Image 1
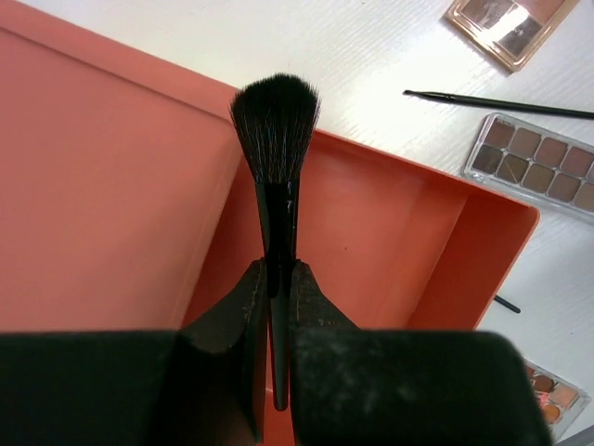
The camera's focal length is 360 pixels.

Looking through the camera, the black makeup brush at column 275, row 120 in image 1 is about 10cm away.
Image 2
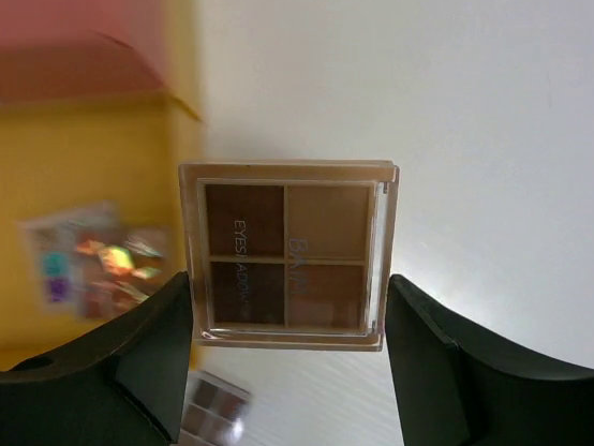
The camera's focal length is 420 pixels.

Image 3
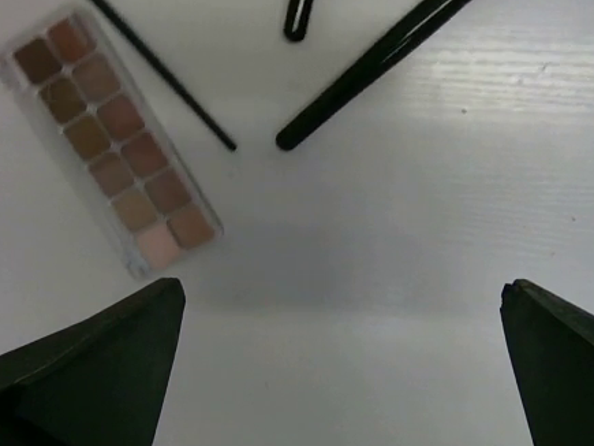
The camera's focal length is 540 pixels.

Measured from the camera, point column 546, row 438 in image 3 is 11cm away.
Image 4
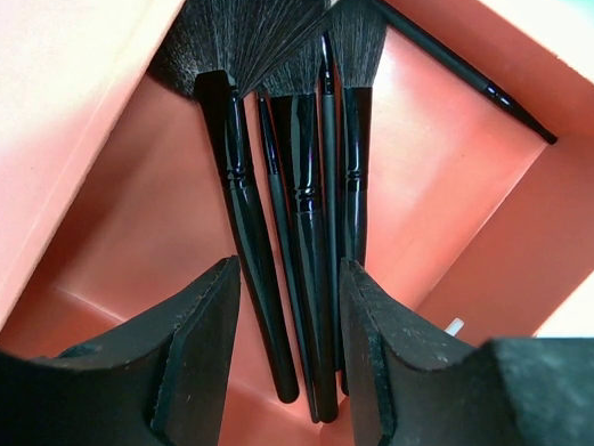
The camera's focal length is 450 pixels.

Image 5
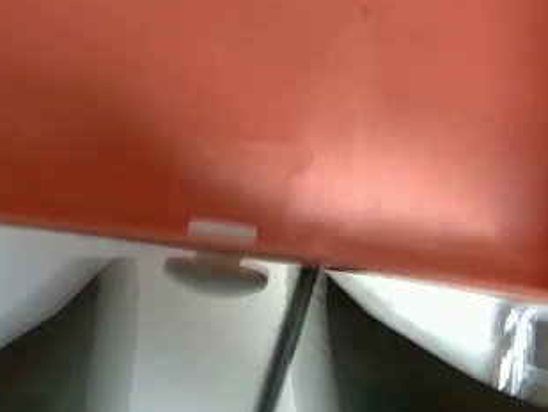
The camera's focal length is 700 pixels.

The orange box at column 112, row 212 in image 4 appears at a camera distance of 19cm.
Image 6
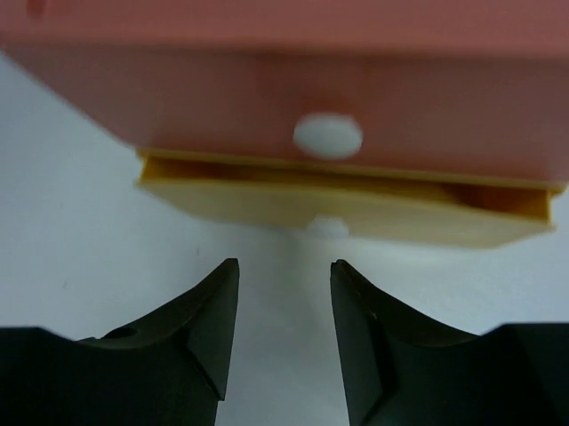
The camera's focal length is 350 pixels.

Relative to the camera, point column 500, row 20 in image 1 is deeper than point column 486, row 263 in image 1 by 7cm.
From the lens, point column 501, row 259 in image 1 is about 17cm away.
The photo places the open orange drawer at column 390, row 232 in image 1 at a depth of 23cm.
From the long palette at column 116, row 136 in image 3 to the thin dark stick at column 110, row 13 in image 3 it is 6cm.
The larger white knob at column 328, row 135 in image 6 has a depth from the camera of 10cm.
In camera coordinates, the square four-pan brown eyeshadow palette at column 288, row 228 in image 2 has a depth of 13cm.
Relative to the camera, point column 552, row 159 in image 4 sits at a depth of 17cm.
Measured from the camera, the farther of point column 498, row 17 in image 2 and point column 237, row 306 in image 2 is point column 498, row 17 in image 2.
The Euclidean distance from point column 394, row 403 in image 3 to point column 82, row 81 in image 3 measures 23cm.
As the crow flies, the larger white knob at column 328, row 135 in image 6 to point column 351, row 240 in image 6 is 12cm.
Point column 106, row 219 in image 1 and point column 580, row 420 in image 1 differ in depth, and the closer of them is point column 106, row 219 in image 1.
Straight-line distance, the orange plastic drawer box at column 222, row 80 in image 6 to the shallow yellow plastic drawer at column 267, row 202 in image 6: 8cm.
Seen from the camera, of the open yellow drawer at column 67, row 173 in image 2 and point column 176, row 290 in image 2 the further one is the open yellow drawer at column 67, row 173 in image 2.
